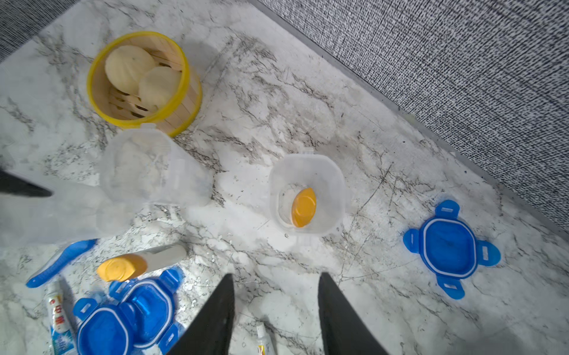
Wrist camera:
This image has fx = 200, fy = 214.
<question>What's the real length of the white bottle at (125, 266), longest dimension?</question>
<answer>~112 mm</answer>
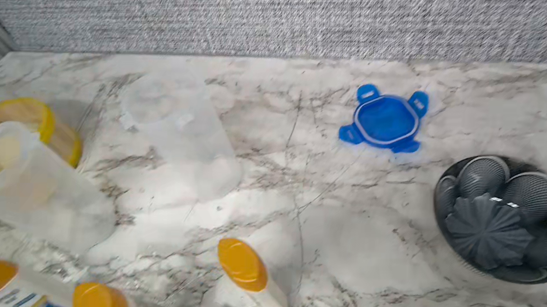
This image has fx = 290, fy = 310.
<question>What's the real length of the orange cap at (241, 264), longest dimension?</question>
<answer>~44 mm</answer>
